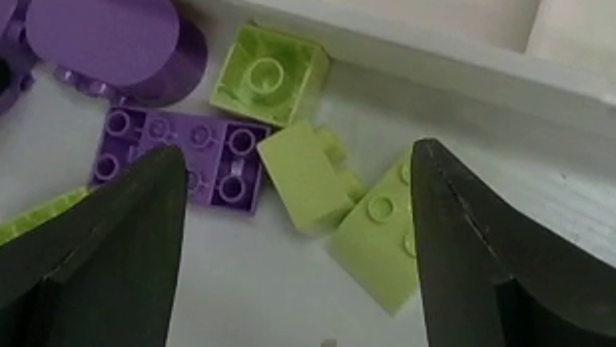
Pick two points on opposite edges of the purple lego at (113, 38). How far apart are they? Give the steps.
Physical span ~ 6.8 cm
Endpoints: (31, 8), (202, 70)
Span in pixels = sqrt((202 - 31)**2 + (70 - 8)**2) = 182 px
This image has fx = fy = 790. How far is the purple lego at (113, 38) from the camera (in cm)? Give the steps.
Distance = focal length * physical span / span in pixels = 790 * 6.8 / 182 = 29.5 cm
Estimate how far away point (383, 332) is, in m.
0.27
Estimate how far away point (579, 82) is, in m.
0.22
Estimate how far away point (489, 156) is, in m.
0.28
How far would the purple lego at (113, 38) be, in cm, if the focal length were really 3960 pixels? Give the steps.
Distance = focal length * physical span / span in pixels = 3960 * 6.8 / 182 = 148.0 cm
